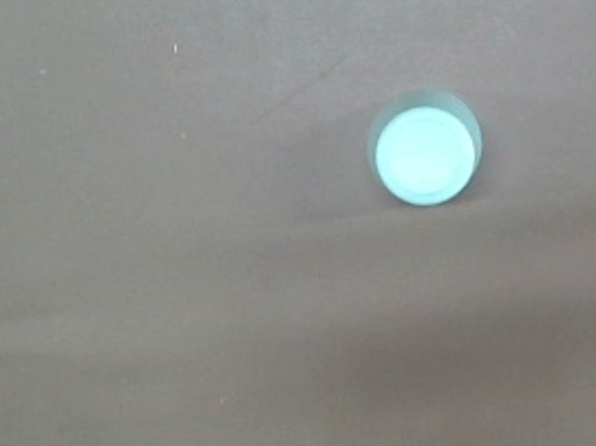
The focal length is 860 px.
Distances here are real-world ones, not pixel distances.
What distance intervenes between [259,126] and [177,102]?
55 millimetres

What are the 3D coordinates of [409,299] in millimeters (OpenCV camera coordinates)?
(76, 51, 574)

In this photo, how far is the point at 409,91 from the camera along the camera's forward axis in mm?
553

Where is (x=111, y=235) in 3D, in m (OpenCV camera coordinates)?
(-0.122, 0.008, 0.598)

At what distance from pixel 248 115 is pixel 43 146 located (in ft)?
0.45

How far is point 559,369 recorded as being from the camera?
0.57 metres

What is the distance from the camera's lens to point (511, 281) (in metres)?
0.56

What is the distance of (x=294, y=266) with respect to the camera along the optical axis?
58.2 cm

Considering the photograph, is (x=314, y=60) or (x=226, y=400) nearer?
(x=314, y=60)

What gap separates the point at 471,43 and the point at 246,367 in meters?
0.27

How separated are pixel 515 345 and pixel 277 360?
0.16 meters

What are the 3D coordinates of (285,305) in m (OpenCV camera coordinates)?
(-0.006, 0.056, 0.587)

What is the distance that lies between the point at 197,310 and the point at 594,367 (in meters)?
0.27

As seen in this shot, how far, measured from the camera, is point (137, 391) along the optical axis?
0.61 metres

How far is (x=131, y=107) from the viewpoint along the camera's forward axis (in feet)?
1.91

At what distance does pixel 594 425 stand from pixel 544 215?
151 millimetres

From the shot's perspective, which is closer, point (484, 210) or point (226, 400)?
point (484, 210)

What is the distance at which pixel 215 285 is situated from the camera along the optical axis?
593 mm

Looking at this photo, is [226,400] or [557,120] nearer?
[557,120]

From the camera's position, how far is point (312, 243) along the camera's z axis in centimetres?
57.8

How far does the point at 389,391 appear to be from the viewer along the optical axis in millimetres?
586
